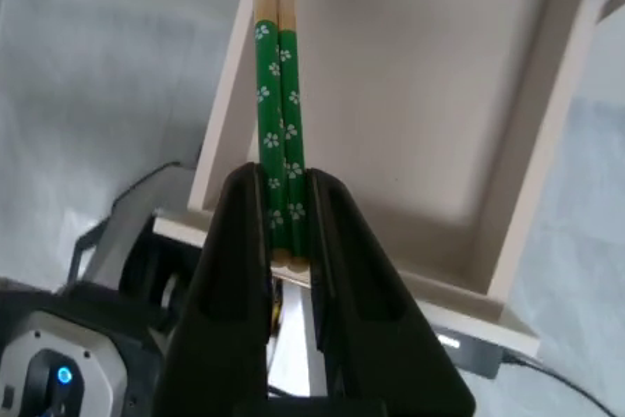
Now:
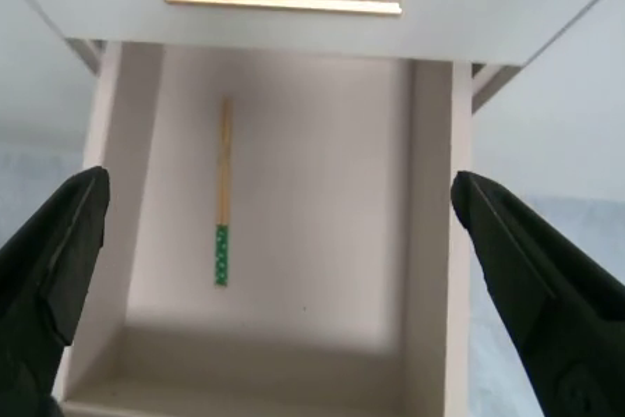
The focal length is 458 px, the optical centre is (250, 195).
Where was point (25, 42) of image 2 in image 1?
out of view
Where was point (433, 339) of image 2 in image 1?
[504, 216]
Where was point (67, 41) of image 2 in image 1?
out of view
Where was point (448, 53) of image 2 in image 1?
out of view
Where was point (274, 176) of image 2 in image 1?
[391, 59]
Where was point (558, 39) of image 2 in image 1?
out of view
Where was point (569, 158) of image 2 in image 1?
out of view
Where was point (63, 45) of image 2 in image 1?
out of view
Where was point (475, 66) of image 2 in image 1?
out of view
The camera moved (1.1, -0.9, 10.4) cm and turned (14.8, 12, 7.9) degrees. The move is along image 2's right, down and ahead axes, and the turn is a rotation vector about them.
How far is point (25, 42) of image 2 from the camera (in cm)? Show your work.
In image 1: out of view, so can't triangulate
Estimated depth ~ 39.3 cm
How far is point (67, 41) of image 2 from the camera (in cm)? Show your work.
In image 1: out of view, so can't triangulate
Estimated depth ~ 39.2 cm
